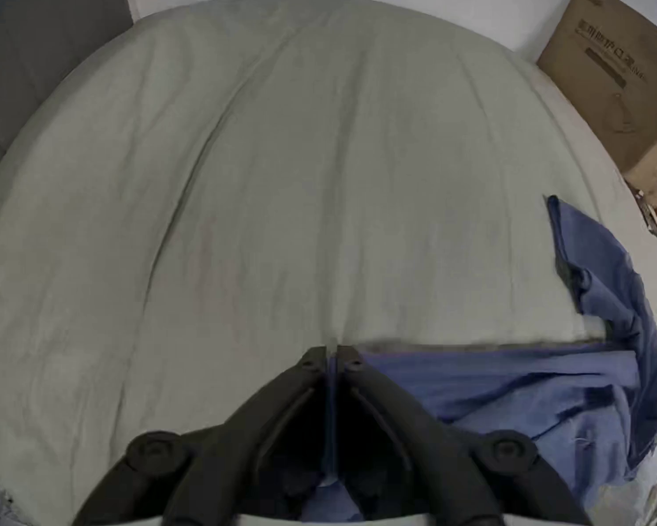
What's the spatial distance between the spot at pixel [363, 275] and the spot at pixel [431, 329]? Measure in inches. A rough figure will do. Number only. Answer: 2
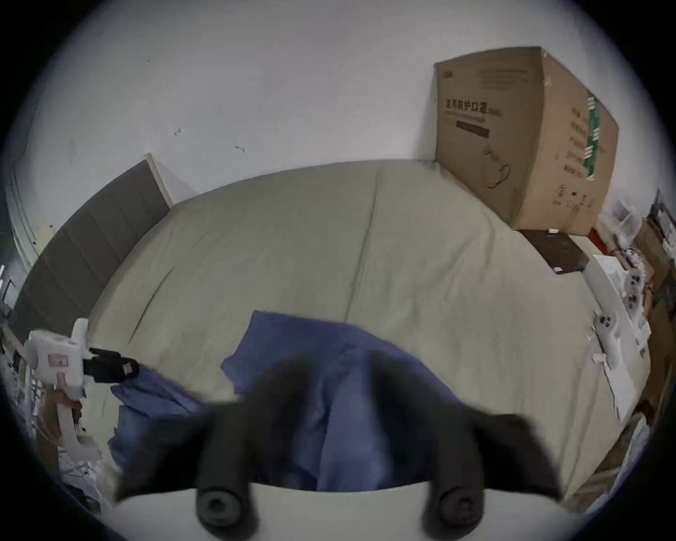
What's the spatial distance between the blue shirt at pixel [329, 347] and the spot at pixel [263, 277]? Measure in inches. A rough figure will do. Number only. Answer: 7
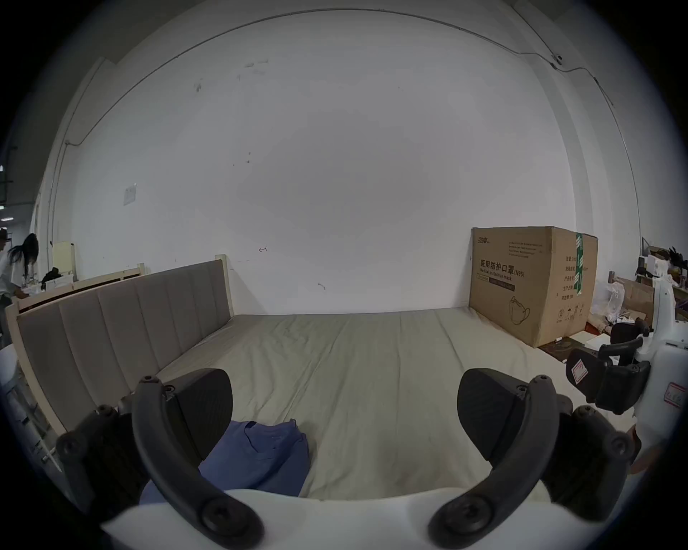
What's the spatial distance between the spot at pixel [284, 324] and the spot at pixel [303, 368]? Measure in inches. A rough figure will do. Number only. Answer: 16
